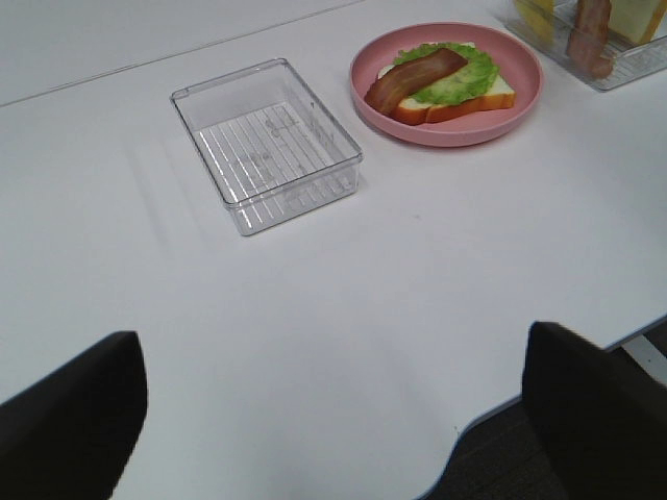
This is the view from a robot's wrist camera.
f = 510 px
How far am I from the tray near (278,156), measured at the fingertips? Close to 43.6 cm.
